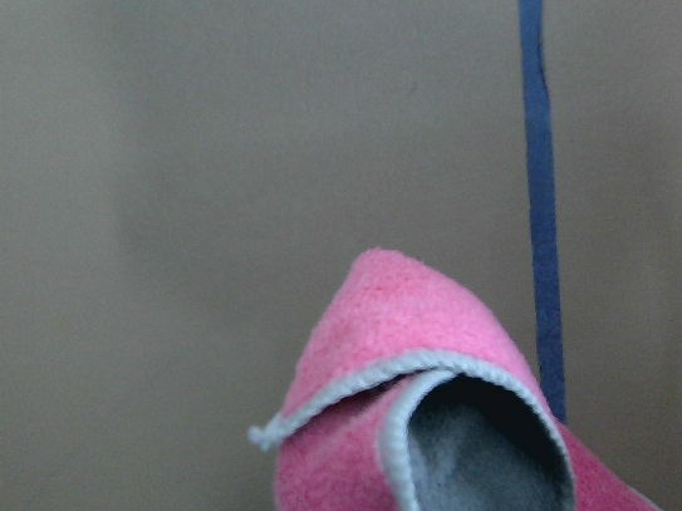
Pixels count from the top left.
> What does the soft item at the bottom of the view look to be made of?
Fuzzy, towel-like fabric
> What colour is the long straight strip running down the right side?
The strip is blue.
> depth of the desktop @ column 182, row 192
9.5 inches or so.
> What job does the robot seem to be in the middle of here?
It seems to be handling or folding a cloth on a flat surface.
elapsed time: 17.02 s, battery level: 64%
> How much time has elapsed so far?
17.02 s
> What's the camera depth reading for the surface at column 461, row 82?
Roughly 8.9 inches.
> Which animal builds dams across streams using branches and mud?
The beaver
